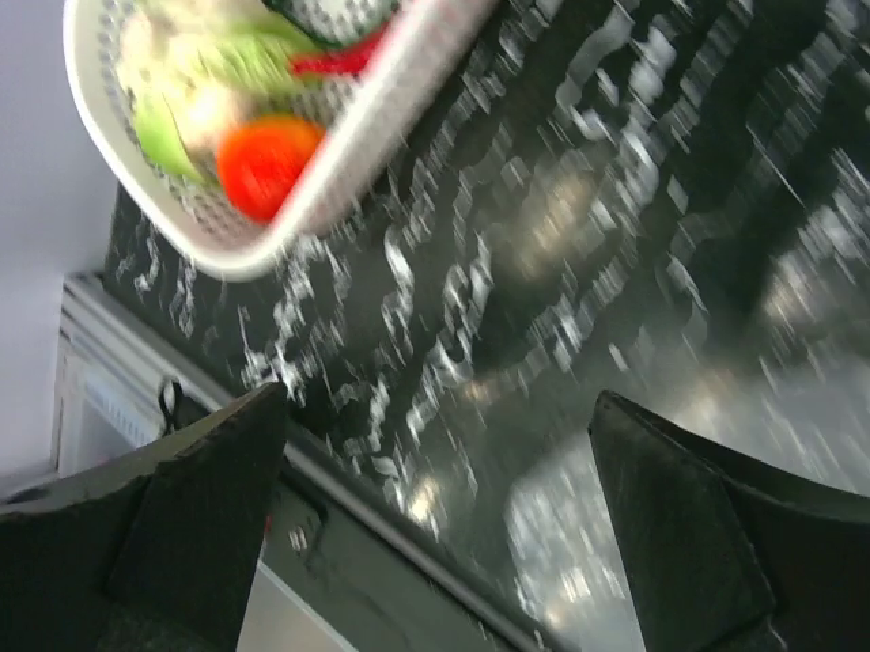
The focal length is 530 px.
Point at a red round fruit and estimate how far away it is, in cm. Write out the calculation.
Pixel: (268, 163)
Endpoints: (232, 205), (289, 115)
Span in the image = sqrt((289 - 232)^2 + (205 - 115)^2) = 107 px
Actual span ≈ 6.5 cm
Distance = focal length * actual span / span in the image = 530 * 6.5 / 107 = 32.2 cm
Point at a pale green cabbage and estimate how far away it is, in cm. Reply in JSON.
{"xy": [204, 75], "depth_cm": 31.9}
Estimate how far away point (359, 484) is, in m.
0.434
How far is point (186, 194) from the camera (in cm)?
36.6
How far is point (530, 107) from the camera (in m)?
0.306
